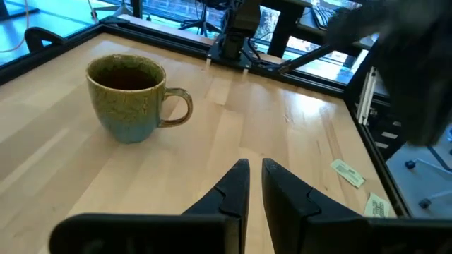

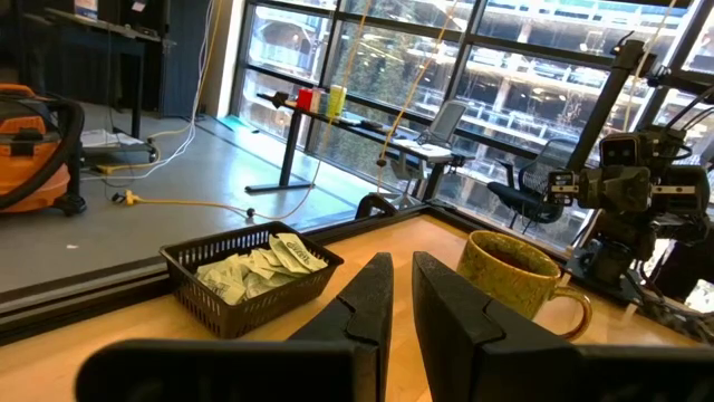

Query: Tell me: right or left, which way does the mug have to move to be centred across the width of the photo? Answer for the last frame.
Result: Left.
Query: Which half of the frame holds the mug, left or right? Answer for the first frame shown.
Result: Left.
